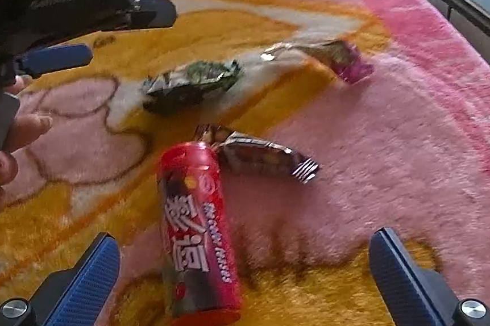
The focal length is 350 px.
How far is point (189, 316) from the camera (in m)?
0.127
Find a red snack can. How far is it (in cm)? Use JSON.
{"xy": [200, 264], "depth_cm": 13.9}
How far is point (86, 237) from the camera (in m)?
0.186
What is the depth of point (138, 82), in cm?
28.1
